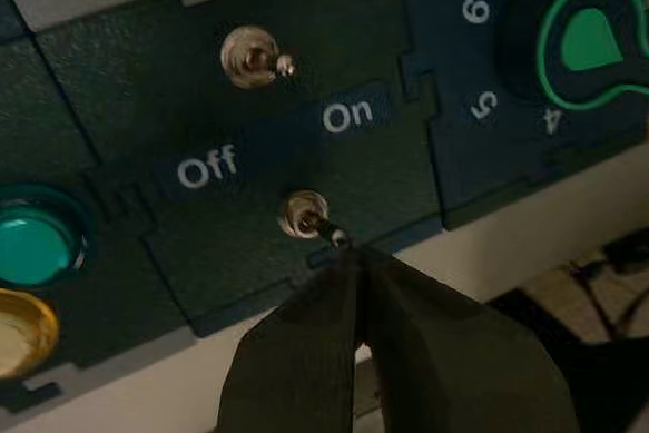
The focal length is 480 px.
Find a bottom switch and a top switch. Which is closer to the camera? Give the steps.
Bottom switch: at (307, 217), depth ≈ 15.9 cm
Top switch: at (249, 56), depth ≈ 13.7 cm
Compare the depths: 13.7 < 15.9
Closer: top switch
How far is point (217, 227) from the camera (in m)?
0.154
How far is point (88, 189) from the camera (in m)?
0.136
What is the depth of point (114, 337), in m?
0.156
